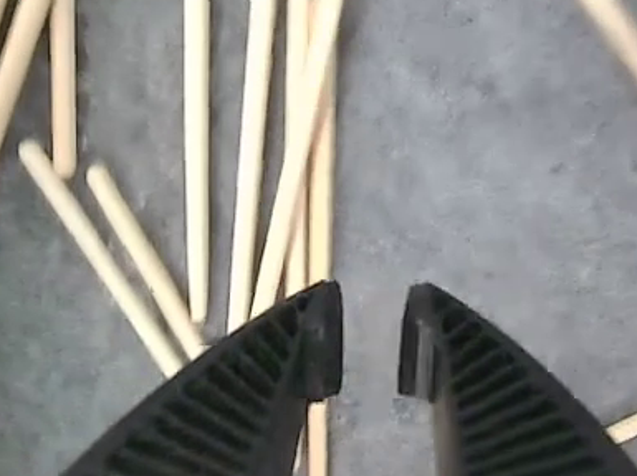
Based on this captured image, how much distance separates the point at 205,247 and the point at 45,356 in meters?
0.07

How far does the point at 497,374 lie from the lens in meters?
0.11

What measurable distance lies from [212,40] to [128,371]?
109 millimetres

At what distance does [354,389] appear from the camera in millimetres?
235

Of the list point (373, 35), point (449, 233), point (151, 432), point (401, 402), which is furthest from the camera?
point (401, 402)

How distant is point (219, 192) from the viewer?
0.676 feet

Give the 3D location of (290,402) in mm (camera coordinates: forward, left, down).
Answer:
(110, 4, 23)

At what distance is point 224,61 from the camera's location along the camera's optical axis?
0.616ft

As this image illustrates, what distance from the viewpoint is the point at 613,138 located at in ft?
0.61

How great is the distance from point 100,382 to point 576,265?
14.9 centimetres

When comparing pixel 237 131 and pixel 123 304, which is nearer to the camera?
pixel 237 131

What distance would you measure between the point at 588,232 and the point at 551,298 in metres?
0.02

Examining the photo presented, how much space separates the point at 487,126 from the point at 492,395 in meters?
0.10

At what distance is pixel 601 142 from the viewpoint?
0.615 feet

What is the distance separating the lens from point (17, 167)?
0.21m

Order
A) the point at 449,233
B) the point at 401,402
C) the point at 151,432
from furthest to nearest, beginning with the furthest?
the point at 401,402 > the point at 449,233 > the point at 151,432

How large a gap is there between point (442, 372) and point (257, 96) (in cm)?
10.0

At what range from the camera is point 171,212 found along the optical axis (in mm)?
211

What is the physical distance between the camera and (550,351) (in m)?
0.22

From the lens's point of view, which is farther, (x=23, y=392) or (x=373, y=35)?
(x=23, y=392)

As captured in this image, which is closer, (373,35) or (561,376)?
(373,35)

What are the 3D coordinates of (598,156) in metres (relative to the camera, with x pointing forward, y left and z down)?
(0.189, -0.073, -0.021)

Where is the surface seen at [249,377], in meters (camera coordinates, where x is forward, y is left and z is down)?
(0.111, 0.010, 0.020)
